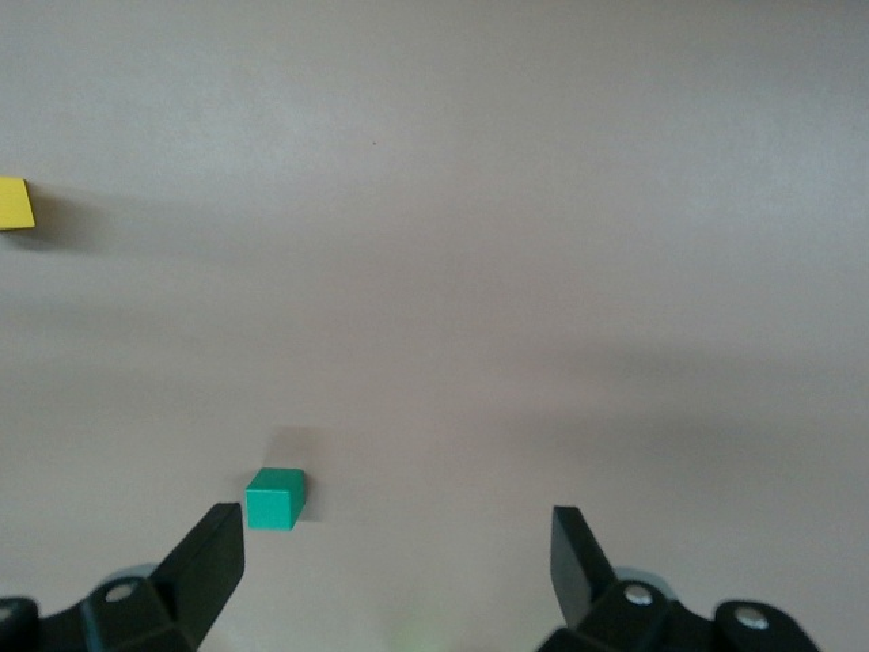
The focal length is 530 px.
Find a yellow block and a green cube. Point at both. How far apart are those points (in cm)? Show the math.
Yellow block: pixel (16, 216), depth ≈ 53.3 cm
Green cube: pixel (276, 489), depth ≈ 56.7 cm
Offset across the image ≈ 38.6 cm
Depth offset = 56.7 - 53.3 = 3.4 cm
Distance = √(offset across the image² + depth offset²) = √(38.6² + 3.4²) = 38.7 cm
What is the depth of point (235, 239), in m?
0.553
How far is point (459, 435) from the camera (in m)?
0.593
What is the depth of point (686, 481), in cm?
59.7
